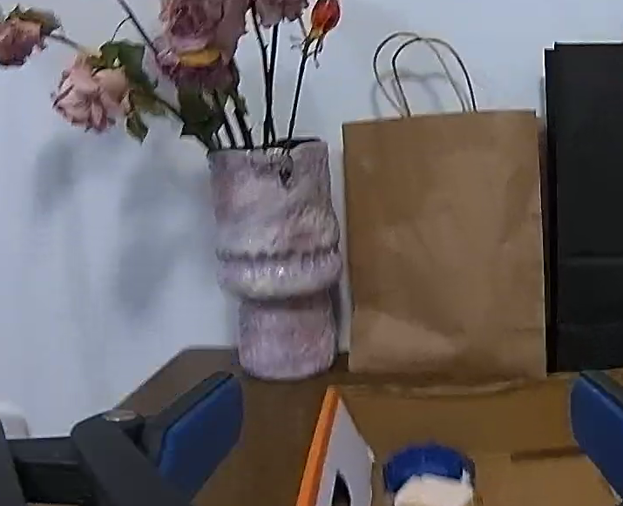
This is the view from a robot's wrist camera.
What's the depth to pixel 552,234, in centimetres? 58.1 cm
Farther one, pixel 317,4 or pixel 479,117? Pixel 479,117
Pixel 157,229 and pixel 574,98: which is further from the camera? Pixel 157,229
How far does the camera sit from pixel 573,9, in centimetres? 60.4 cm
What is the distance between the camera and pixel 278,331, in centimetres? 65.7 cm
What is the direct line distance between pixel 573,9 and pixel 157,229, in centimetres? 55.0 cm
What's the as-the-crow-flies distance from pixel 278,331 to pixel 574,98, in centimetres? 36.5 cm
